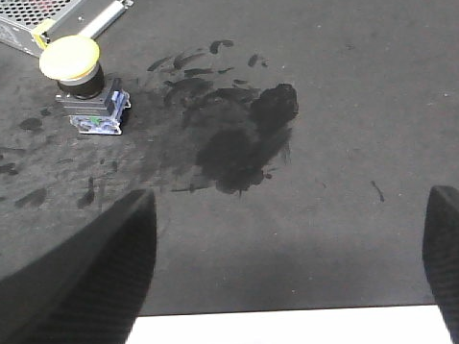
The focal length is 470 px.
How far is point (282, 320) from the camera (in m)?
0.263
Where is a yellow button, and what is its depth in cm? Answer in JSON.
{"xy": [71, 56], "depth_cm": 32.2}
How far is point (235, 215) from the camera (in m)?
0.327
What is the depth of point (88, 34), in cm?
43.1
